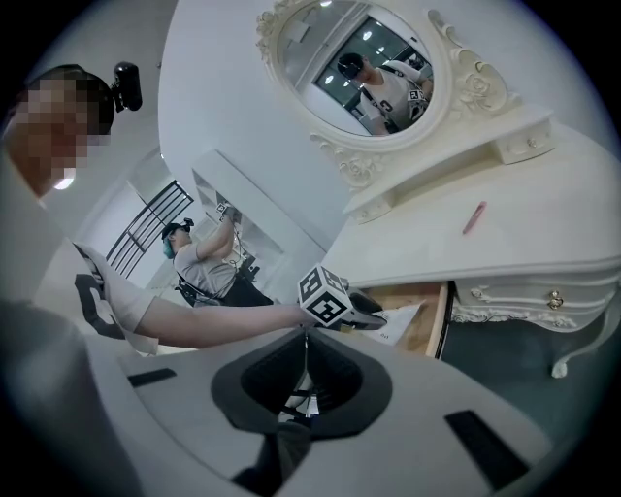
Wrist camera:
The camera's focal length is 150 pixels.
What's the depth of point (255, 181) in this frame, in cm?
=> 105.9 cm
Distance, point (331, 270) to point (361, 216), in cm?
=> 24.7 cm
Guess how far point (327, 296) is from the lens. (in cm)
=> 23.0 cm
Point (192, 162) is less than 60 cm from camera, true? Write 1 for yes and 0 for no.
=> 0
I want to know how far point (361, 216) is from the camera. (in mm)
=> 561 mm
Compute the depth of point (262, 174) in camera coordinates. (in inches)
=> 37.3 in
